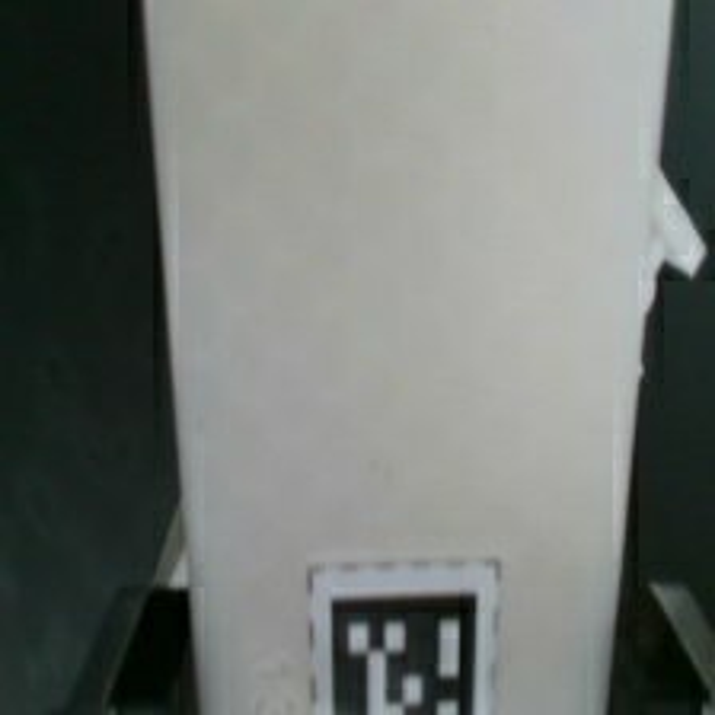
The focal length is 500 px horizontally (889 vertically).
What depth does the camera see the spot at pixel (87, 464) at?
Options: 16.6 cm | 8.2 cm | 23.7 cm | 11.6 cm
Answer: 23.7 cm
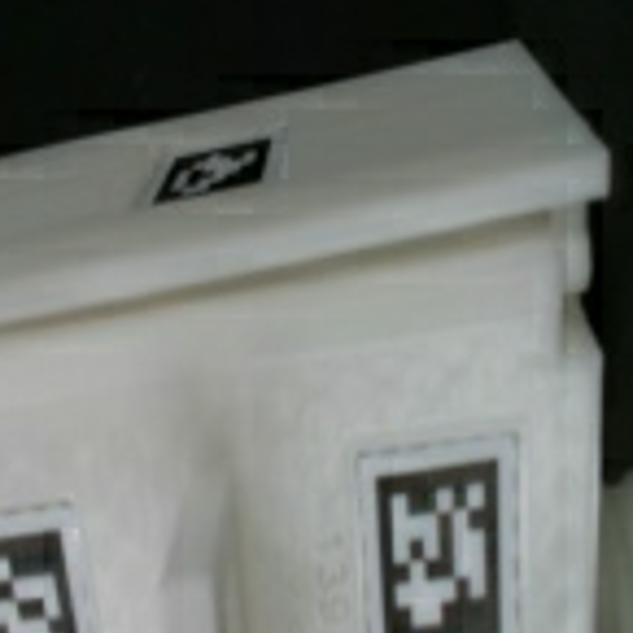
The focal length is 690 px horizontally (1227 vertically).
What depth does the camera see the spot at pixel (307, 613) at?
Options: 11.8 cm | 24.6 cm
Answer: 11.8 cm
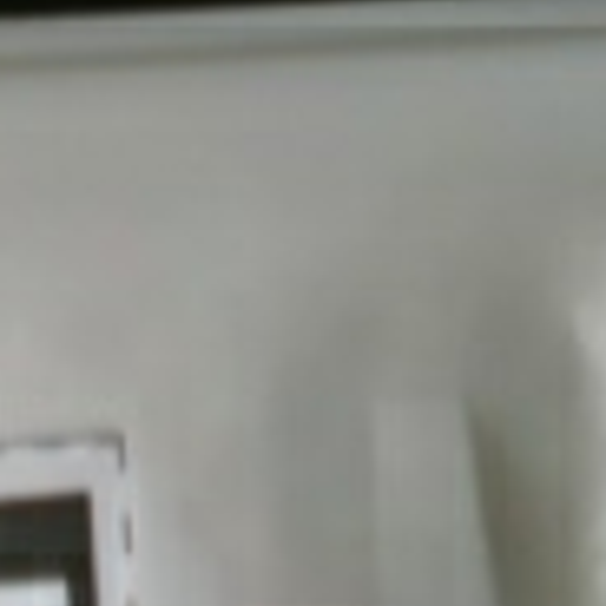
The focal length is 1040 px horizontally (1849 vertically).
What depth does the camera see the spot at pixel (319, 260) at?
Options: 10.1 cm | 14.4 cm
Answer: 10.1 cm
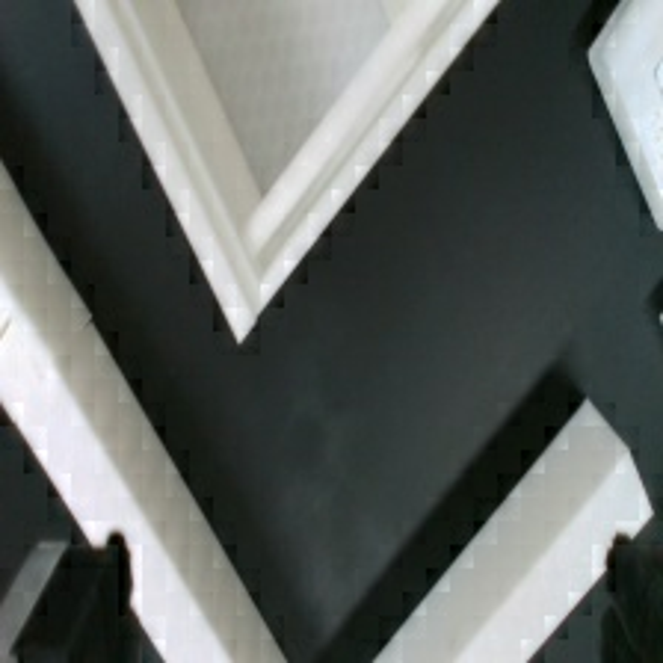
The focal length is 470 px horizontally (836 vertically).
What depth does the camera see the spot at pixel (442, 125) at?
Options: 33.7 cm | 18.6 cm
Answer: 18.6 cm
